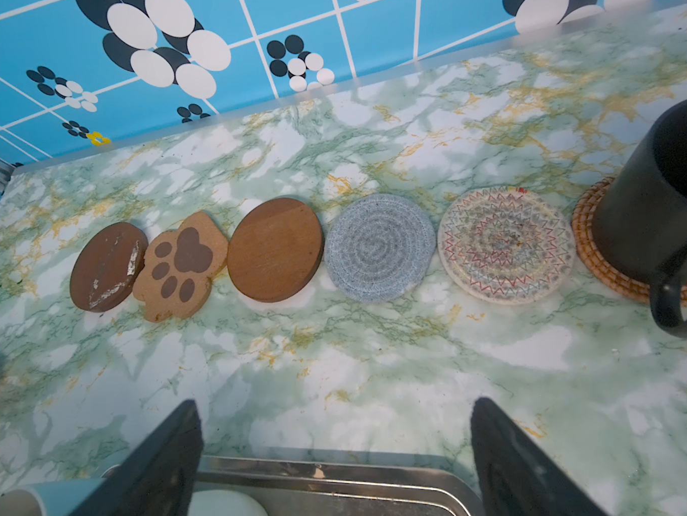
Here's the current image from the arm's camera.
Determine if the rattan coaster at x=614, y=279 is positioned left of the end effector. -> No
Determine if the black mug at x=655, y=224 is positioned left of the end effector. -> No
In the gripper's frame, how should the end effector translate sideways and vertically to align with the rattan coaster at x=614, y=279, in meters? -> 0.220 meters right, 0.063 meters down.
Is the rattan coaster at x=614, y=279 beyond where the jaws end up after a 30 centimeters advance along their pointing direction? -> No
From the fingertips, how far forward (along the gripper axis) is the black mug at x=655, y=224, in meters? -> 0.127 meters forward.
